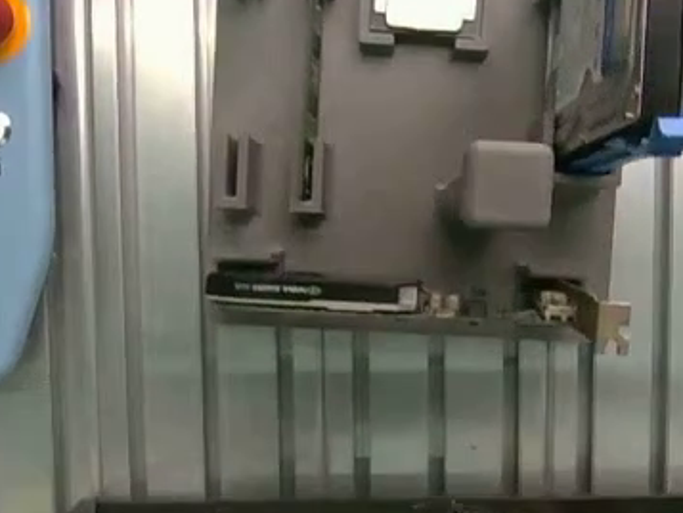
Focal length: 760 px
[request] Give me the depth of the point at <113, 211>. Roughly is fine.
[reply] about 41 centimeters
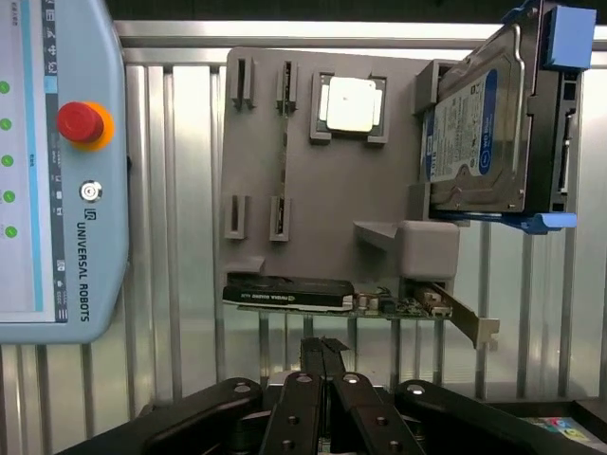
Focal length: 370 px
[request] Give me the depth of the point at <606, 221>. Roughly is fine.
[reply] about 34 centimeters
